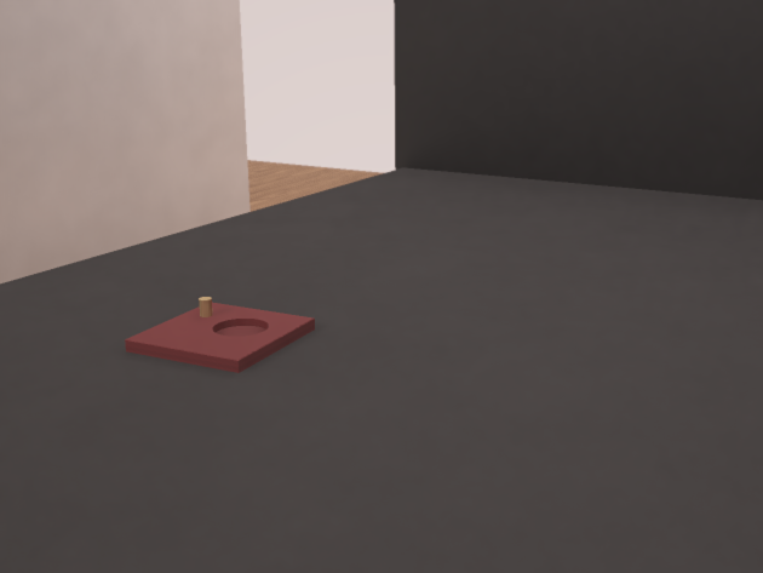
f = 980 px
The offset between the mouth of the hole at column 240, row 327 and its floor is 0.2 inches.
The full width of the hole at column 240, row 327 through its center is 1.4 inches.
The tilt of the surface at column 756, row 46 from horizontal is 90 degrees.
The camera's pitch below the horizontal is 16 degrees.
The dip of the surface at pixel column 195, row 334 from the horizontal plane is 0 degrees.
